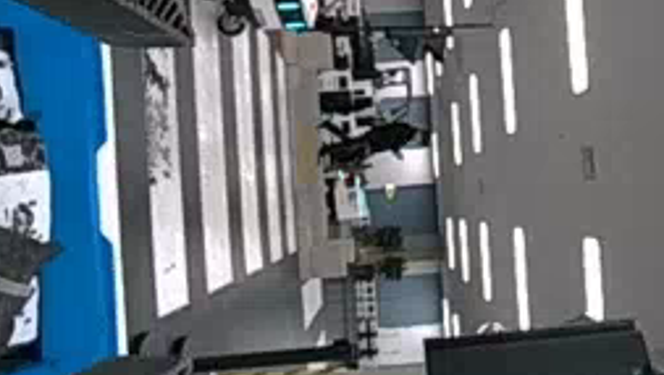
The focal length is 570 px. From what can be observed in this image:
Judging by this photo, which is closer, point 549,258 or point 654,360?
point 654,360

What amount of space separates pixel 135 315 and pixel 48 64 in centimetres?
215.4

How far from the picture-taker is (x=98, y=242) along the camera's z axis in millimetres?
504

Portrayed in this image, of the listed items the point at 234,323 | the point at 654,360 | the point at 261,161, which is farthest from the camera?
the point at 261,161

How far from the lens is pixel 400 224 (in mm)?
12556

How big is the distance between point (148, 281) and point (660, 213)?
2882mm

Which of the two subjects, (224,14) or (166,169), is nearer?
(166,169)

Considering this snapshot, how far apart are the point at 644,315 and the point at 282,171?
377.5cm

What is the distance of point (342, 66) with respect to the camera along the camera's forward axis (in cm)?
981.0

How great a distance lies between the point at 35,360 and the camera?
486 millimetres

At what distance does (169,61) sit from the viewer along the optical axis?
10.019ft

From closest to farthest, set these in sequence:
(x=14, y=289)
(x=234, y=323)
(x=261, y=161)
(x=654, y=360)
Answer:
(x=14, y=289) < (x=654, y=360) < (x=234, y=323) < (x=261, y=161)

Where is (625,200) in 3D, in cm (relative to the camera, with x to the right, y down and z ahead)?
(203.1, 8.9, 371.3)

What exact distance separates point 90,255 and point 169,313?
2.460 meters

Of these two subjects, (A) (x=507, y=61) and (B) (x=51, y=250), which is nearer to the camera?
(B) (x=51, y=250)

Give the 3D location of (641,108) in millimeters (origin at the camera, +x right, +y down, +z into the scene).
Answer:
(1977, -507, 3431)

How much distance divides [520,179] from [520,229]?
60.4cm

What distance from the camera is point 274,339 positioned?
512.6 cm

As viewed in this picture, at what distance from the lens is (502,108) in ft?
23.647

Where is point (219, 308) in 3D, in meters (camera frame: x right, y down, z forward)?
(-0.694, 0.760, 3.642)

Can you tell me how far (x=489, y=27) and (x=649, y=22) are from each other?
412.1cm

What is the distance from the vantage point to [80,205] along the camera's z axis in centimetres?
50.0

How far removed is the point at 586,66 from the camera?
14.273 ft
